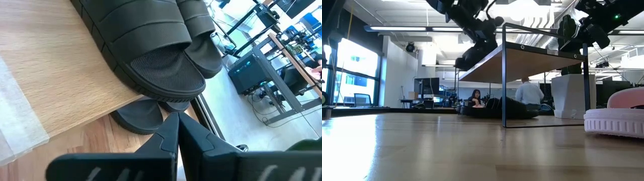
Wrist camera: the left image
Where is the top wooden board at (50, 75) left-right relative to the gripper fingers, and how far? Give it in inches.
For the top wooden board at (50, 75): 4.0 inches left.
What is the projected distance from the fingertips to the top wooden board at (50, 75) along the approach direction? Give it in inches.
That'd be 1.2 inches.
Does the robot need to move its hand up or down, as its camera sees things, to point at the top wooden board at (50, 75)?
Should be up.
